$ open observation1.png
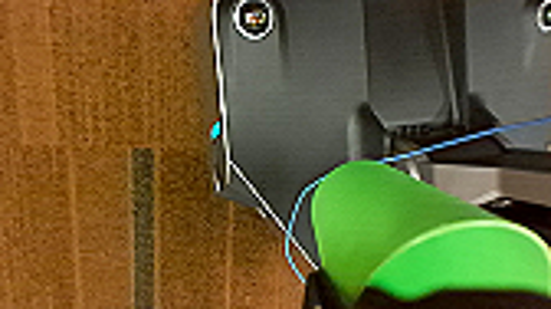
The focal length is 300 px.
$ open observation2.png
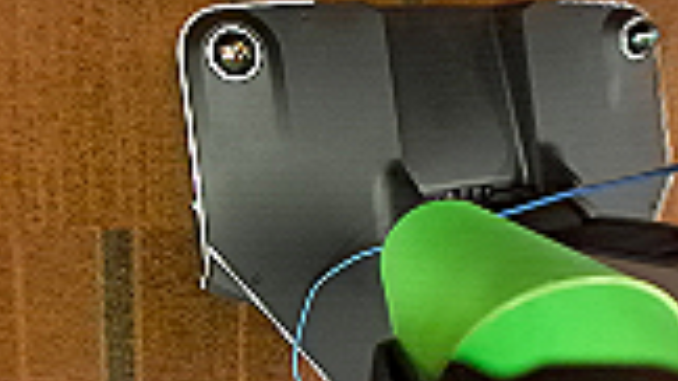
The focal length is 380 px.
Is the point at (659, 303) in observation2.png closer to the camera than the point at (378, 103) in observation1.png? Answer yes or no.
Yes.
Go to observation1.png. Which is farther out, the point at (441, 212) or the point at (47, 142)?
point at (47, 142)
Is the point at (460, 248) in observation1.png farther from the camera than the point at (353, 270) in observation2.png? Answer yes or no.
No.
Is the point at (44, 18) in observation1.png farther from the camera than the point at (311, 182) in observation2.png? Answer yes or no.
Yes.
